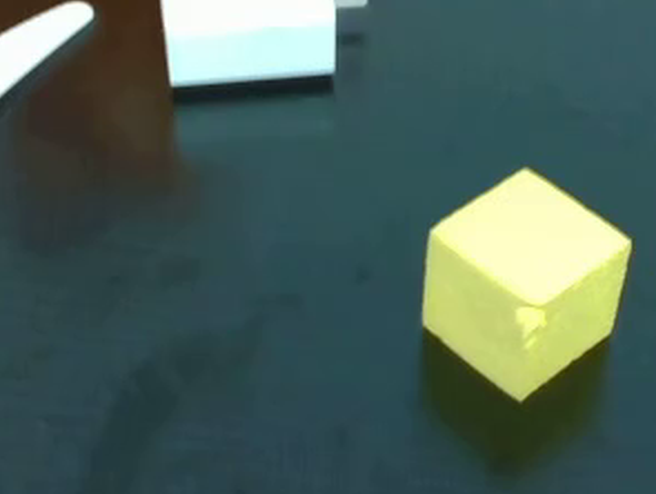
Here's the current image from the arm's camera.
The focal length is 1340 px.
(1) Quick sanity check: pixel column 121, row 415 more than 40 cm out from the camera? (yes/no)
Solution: No
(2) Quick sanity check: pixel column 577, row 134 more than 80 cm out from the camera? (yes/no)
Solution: No
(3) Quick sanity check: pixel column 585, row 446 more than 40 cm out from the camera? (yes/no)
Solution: No
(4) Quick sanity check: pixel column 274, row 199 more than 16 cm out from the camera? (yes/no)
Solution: Yes
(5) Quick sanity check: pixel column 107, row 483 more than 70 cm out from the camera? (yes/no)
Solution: No
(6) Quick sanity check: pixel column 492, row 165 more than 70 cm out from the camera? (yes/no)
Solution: No
